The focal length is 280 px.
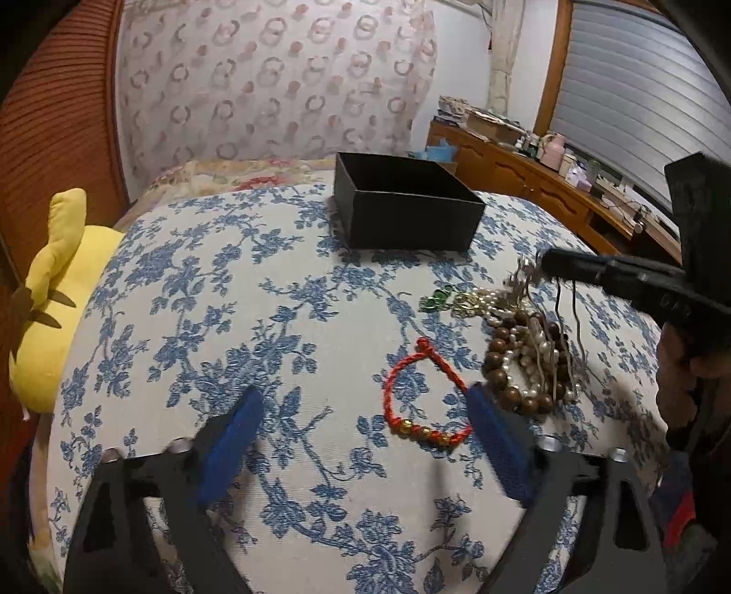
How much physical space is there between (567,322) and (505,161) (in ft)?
5.31

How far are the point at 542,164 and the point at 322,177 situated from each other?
1.37 meters

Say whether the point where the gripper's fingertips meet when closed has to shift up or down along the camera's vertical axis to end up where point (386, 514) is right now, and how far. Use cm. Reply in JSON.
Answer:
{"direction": "down", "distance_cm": 6.0}

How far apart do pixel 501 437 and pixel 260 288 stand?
0.597ft

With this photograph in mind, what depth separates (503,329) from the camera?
0.18 m

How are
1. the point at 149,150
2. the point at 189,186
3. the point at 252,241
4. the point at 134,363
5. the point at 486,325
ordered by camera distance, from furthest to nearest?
the point at 149,150, the point at 189,186, the point at 252,241, the point at 486,325, the point at 134,363

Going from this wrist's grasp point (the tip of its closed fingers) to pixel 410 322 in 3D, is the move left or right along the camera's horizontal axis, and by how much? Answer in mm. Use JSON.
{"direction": "right", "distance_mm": 31}

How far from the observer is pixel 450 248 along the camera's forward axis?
0.27 meters

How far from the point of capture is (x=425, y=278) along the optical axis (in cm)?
23.3

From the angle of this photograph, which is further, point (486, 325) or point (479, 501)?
point (486, 325)

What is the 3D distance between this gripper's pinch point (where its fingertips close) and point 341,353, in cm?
4.2

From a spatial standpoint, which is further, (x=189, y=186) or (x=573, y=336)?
(x=189, y=186)

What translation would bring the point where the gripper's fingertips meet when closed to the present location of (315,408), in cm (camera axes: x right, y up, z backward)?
(-2.6, -1.7, -1.1)

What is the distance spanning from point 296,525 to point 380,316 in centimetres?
14.1

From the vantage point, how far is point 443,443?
13.1 centimetres

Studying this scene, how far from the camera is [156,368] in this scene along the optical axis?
13.8cm

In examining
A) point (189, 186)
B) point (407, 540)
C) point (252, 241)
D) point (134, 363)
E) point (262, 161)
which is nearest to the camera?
point (407, 540)

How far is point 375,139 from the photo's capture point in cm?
189.0

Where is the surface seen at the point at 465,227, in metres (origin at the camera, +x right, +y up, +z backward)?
(0.095, 0.080, -0.249)

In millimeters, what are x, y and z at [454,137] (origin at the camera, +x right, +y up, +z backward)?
(658, 1282, -1721)

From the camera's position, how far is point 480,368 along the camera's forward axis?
17.4cm

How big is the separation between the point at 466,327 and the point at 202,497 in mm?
190

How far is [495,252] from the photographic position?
0.28m

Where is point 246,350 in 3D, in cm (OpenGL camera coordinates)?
(-7.3, -2.4, -16.0)

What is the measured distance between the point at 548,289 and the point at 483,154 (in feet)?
5.63

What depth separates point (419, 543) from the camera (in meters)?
0.10

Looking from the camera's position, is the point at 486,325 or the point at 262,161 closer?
the point at 486,325
